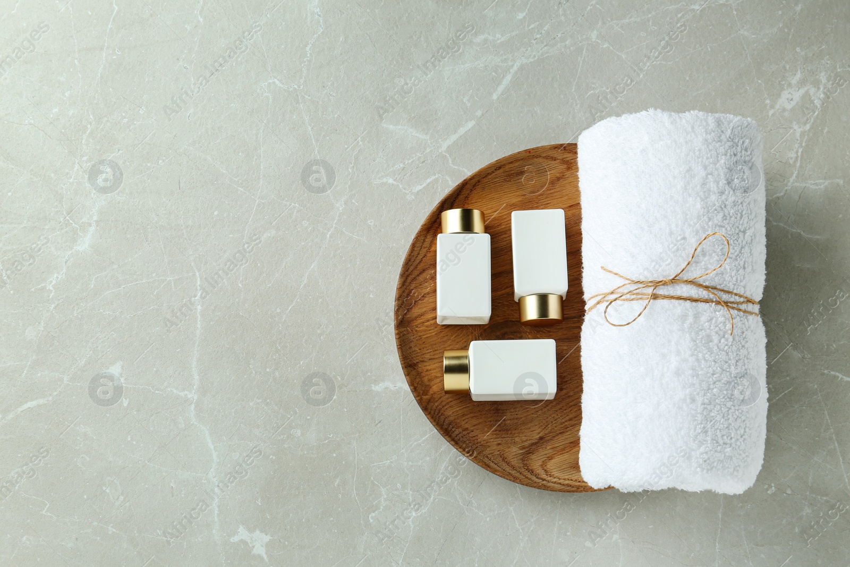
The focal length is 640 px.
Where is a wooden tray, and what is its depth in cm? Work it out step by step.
Pixel: (423, 340)
Opposite edges: (497, 161), (505, 477)
Apparent span = √((505 − 497)² + (477 − 161)²) = 316 px
Physical span ≈ 27.2 cm
Distance = focal length × physical span / apparent span = 640 × 27.2 / 316 = 55.1 cm
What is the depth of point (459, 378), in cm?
52.8
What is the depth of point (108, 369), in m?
0.655
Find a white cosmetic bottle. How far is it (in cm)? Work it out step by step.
Pixel: (539, 265)
Opposite edges: (538, 210), (541, 326)
Apparent span = √((541 − 538)² + (326 − 210)²) = 116 px
Physical span ≈ 9.6 cm
Distance = focal length × physical span / apparent span = 640 × 9.6 / 116 = 53.0 cm
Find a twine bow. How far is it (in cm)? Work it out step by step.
Pixel: (654, 285)
Opposite edges: (588, 298), (755, 300)
Apparent span = √((755 − 588)² + (300 − 298)²) = 167 px
Physical span ≈ 12.3 cm
Distance = focal length × physical span / apparent span = 640 × 12.3 / 167 = 47.1 cm
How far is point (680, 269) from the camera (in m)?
0.462
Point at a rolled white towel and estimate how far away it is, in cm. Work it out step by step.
Pixel: (673, 344)
Opposite edges: (670, 113), (670, 487)
Apparent span = 487 − 113 = 374 px
Physical span ≈ 27.5 cm
Distance = focal length × physical span / apparent span = 640 × 27.5 / 374 = 47.1 cm
